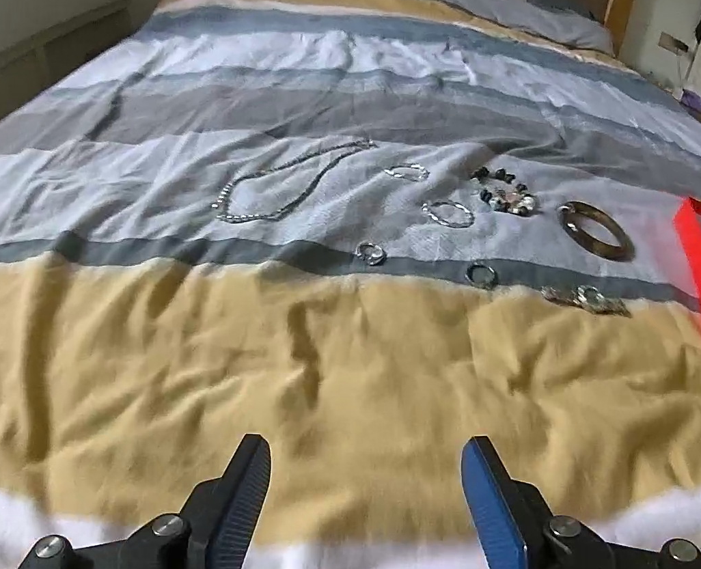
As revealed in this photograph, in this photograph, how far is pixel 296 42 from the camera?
2.484 ft

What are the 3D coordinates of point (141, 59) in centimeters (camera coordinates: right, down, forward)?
(-42.3, -47.2, 69.5)

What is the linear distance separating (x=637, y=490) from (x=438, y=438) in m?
0.123

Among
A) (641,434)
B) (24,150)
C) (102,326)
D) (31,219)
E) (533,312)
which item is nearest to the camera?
(641,434)

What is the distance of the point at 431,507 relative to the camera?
166 millimetres

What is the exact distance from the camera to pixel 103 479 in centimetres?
17.5

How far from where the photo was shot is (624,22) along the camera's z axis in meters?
1.329

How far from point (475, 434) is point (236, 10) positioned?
1293mm

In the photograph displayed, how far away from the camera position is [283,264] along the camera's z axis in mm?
279

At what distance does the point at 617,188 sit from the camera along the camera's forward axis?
41.6 cm

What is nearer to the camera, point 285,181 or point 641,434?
point 641,434

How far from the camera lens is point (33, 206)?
319 mm

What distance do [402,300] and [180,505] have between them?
17.6cm

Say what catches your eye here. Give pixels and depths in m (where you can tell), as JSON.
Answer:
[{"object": "silver chain necklace", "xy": [282, 182]}, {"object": "brown bangle", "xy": [595, 229]}, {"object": "beaded bracelet", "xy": [506, 190]}, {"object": "watch", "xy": [589, 300], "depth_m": 0.278}]

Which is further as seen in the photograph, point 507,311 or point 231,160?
point 231,160

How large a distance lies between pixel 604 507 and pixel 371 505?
0.399 feet

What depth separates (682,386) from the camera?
8.88 inches

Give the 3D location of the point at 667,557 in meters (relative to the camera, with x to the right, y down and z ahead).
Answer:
(0.060, 0.049, 0.050)
